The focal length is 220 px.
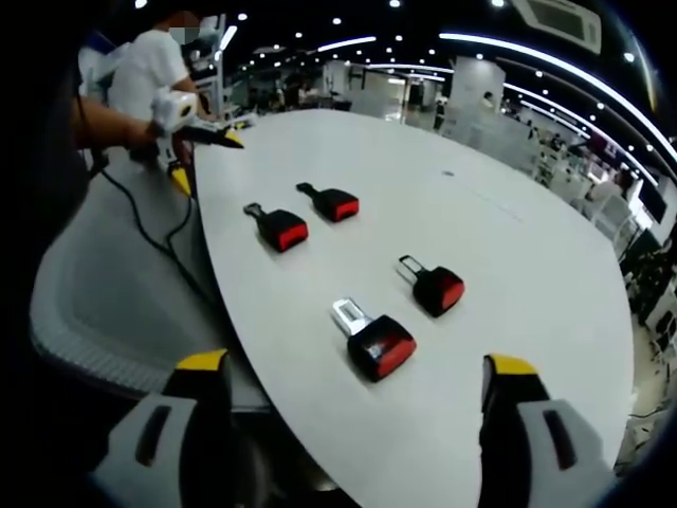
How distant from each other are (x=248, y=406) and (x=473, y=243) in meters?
0.377

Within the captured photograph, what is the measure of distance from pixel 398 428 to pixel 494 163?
3.482 feet

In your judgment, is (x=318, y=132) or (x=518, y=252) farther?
(x=318, y=132)

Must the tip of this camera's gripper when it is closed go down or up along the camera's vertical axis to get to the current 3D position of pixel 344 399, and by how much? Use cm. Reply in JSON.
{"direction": "down", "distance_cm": 5.8}

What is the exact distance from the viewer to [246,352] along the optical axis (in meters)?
0.188

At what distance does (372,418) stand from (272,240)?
0.795ft

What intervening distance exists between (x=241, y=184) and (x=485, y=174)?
2.466ft

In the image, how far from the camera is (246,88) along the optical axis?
12.239 feet

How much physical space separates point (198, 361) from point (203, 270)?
0.242m

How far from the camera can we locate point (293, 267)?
10.77 inches

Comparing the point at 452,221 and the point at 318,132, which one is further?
the point at 318,132

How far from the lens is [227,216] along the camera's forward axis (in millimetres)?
353

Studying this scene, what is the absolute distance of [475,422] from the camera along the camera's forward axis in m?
0.140

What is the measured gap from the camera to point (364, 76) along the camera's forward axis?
150.36 inches

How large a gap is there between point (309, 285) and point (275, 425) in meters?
0.158

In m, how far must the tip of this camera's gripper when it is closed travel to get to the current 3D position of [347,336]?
0.086

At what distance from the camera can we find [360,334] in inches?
7.37

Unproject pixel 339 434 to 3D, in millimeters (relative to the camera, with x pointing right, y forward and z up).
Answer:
(-6, 141, -143)

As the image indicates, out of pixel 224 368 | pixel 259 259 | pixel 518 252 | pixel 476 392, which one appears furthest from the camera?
pixel 518 252

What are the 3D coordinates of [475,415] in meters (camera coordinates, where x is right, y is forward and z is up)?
(0.122, 0.145, -0.147)

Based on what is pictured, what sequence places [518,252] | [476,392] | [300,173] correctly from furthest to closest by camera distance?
1. [300,173]
2. [518,252]
3. [476,392]

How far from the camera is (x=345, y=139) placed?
755 millimetres

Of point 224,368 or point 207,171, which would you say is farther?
point 207,171

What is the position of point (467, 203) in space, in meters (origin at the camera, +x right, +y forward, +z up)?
(0.267, 0.434, 0.122)

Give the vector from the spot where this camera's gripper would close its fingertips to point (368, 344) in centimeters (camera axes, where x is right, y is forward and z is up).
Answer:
(1.5, 5.2, -1.0)

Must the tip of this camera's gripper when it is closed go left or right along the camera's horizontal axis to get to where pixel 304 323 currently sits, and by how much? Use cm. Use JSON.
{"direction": "left", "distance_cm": 4.6}

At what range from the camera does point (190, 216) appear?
1.138 ft
